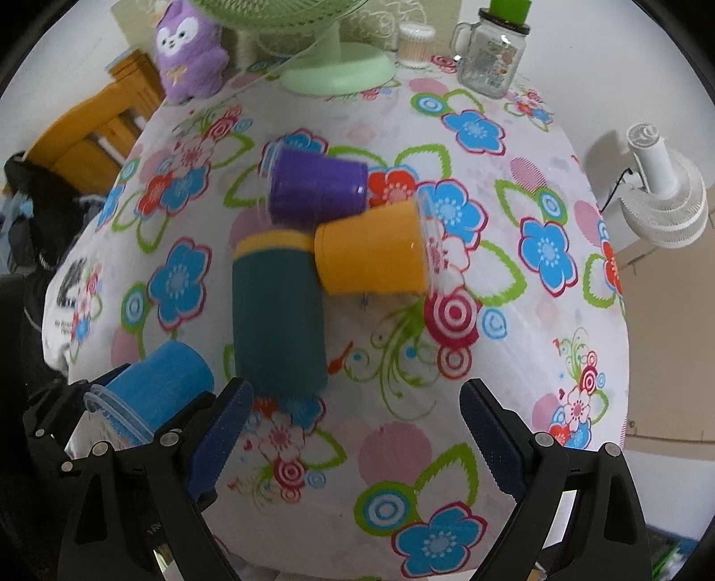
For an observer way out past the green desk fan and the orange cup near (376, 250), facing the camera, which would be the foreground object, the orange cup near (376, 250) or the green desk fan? The green desk fan
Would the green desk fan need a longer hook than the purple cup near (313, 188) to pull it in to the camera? Yes
